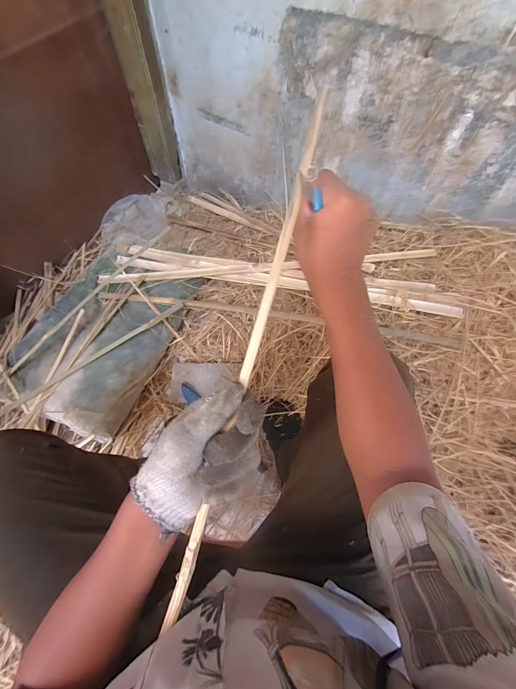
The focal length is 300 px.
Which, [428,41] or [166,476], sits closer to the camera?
[166,476]

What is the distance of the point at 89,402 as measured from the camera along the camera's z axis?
685mm

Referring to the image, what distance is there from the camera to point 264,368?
2.698ft

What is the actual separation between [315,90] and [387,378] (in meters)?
0.745

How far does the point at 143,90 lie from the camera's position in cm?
87.6

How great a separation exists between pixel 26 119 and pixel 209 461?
0.976m

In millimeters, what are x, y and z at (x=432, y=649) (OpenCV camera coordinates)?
(105, 183, 181)

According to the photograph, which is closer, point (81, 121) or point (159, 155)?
point (81, 121)

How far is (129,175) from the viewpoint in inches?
41.14

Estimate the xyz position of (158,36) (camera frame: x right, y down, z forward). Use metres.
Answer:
(-0.261, -0.810, 0.790)

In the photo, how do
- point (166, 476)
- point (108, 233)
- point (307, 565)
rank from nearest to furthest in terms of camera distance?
point (166, 476)
point (307, 565)
point (108, 233)

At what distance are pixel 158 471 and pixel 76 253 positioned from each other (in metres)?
0.969

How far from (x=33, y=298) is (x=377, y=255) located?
1007 millimetres

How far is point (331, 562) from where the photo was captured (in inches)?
13.71

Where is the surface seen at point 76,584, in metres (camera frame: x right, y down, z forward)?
(-0.173, 0.229, 0.286)

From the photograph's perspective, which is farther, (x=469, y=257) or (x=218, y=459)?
(x=469, y=257)

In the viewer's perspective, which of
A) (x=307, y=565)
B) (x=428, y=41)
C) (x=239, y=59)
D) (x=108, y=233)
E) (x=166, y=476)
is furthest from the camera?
(x=108, y=233)

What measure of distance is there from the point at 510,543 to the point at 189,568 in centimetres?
75.8

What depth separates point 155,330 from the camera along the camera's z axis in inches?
30.80

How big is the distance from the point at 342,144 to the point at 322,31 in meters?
0.216

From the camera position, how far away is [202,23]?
2.352 feet

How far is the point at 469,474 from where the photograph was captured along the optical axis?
695mm

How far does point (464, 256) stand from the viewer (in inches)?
28.31
